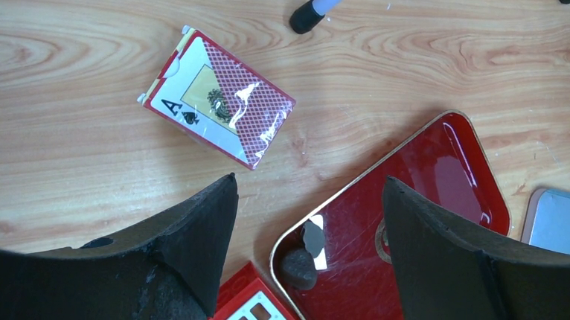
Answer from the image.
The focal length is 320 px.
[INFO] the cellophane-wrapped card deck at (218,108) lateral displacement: left by 0.067 m
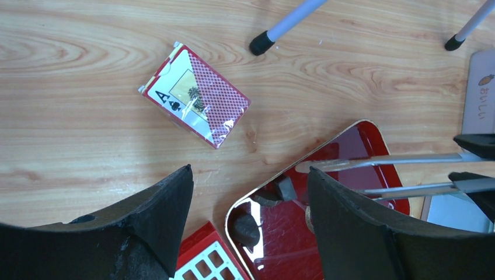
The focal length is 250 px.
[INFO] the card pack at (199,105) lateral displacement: left by 0.052 m
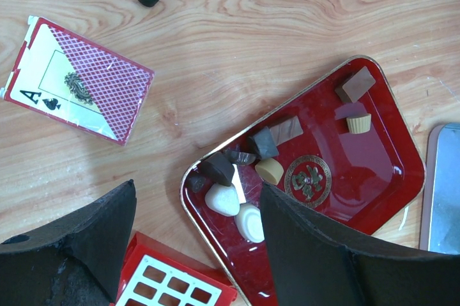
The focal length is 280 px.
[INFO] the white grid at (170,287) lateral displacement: left by 0.022 m
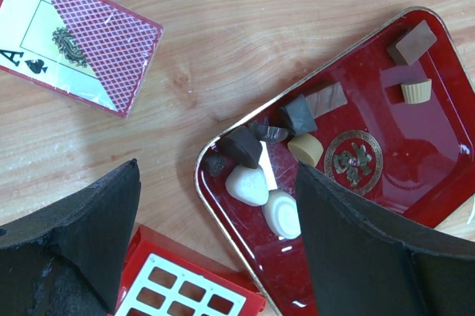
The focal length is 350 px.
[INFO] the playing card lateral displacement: left by 0.087 m
